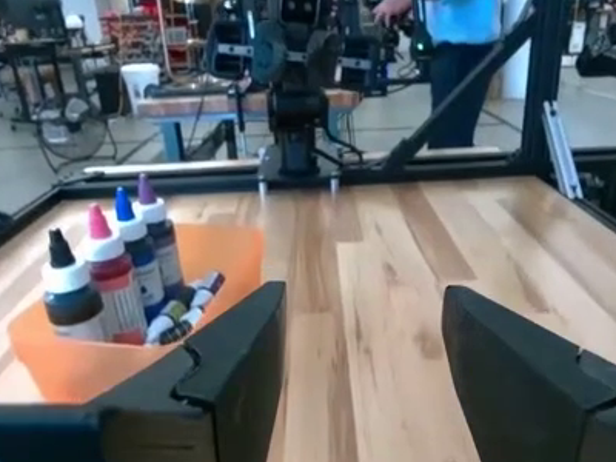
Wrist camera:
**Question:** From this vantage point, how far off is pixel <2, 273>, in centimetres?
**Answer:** 56.2 centimetres.

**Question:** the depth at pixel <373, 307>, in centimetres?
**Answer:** 44.7 centimetres.

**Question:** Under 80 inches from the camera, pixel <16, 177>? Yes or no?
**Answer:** No.

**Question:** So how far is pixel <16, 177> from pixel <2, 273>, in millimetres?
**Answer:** 3472 millimetres.

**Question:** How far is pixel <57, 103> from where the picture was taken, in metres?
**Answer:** 4.432 metres.

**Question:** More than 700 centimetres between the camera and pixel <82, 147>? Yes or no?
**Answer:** No.

